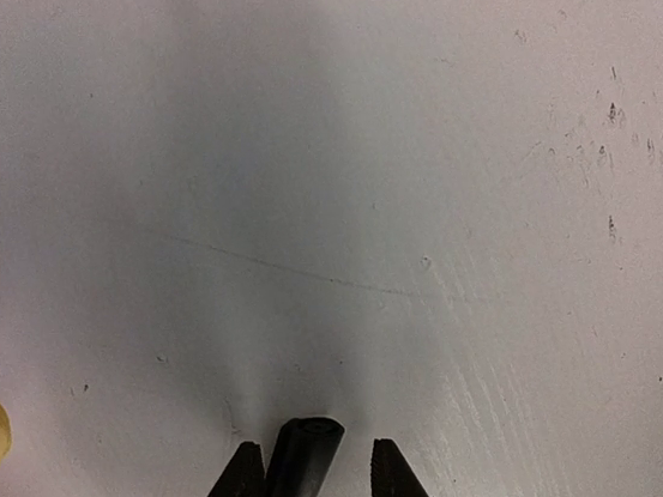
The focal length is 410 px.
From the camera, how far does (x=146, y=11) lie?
0.088 metres

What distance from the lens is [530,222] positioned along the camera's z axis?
99mm

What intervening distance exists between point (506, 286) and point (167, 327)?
8.7 centimetres

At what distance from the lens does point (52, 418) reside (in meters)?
0.095

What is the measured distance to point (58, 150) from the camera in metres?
0.090

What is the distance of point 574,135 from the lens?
0.098 meters

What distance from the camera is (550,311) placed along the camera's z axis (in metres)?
0.102

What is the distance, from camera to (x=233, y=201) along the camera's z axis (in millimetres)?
94

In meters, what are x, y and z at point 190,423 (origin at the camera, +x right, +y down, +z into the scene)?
(-0.037, 0.046, 0.098)

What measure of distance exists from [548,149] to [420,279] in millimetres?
50

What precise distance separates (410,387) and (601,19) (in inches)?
4.90

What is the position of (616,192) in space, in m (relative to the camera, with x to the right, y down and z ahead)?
(0.084, -0.016, 0.101)

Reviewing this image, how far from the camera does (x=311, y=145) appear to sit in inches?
3.72

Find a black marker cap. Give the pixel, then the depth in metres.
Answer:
[305,468], 0.094 metres

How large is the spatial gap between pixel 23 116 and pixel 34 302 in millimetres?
52
